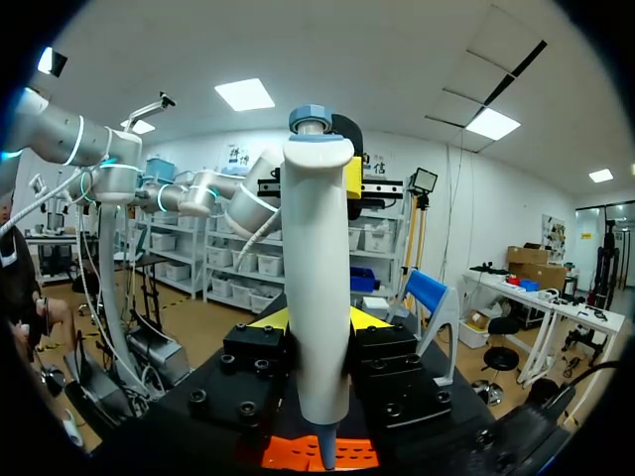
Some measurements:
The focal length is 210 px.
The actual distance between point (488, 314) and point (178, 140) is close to 598 cm.
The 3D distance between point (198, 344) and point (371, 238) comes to 198 cm.
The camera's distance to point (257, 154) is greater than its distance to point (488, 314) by 87 cm.
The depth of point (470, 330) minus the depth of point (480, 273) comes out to -28 cm.
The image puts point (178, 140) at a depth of 310 cm.
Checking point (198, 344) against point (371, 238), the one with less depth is point (198, 344).
